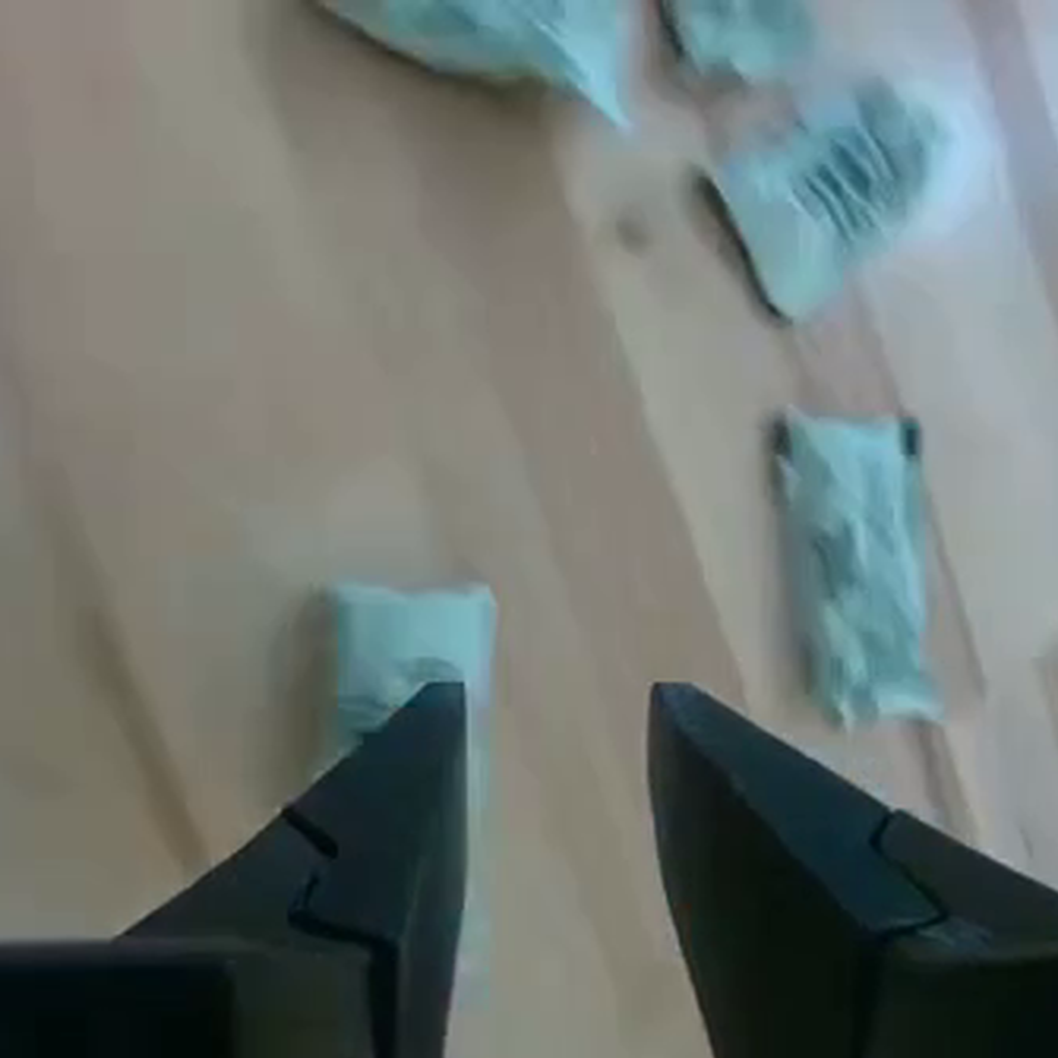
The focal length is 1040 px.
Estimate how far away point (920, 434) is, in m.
0.199
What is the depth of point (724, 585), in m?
0.181
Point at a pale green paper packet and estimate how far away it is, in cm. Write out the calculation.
Pixel: (851, 475)
Opposite edges: (845, 420), (870, 722)
Size in pixels = √((870 - 845)² + (722 - 420)²) = 303 px
True size ≈ 5.5 cm
Distance = focal length × true size / size in pixels = 1040 × 5.5 / 303 = 18.9 cm
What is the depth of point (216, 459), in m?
0.142
